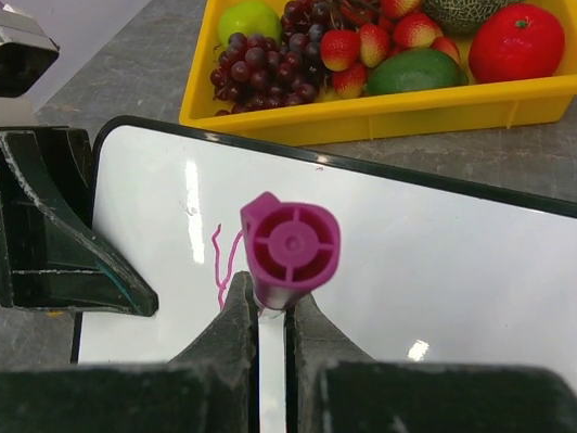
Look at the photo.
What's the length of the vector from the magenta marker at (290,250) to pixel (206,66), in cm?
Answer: 45.0 centimetres
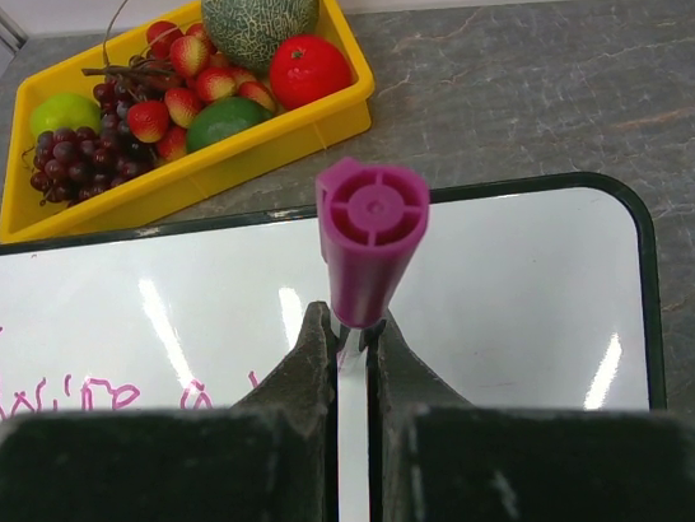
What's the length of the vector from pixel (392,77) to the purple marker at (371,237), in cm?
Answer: 48.6 centimetres
